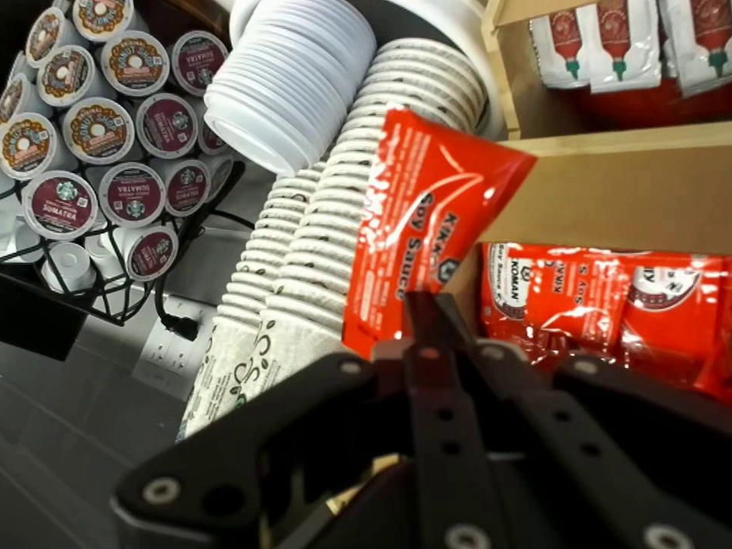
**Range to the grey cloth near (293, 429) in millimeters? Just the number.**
Not in view

**Locate an orange-red sachet with one point.**
(420, 221)

**is the spot at (680, 352) closer than 200 millimeters to the camera**
No

